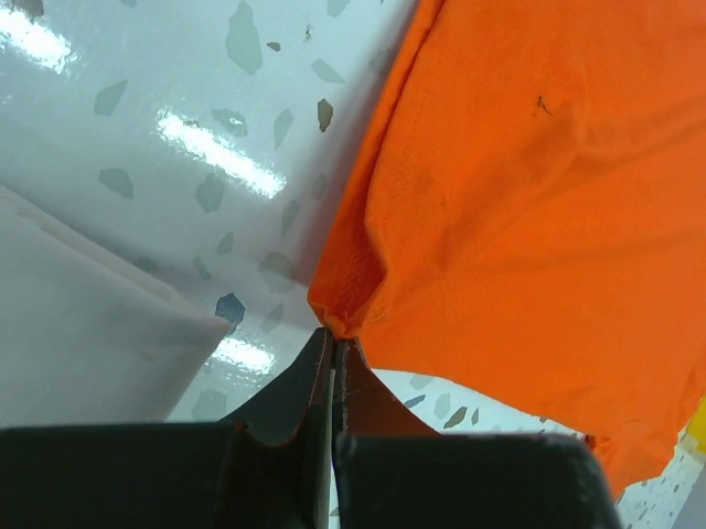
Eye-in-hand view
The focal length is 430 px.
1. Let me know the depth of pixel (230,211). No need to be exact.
6 in or so.
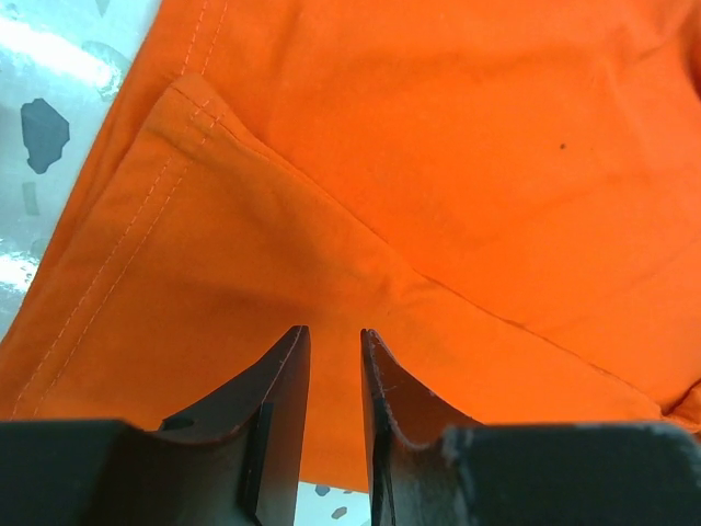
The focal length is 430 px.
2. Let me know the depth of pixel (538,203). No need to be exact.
9 in or so.
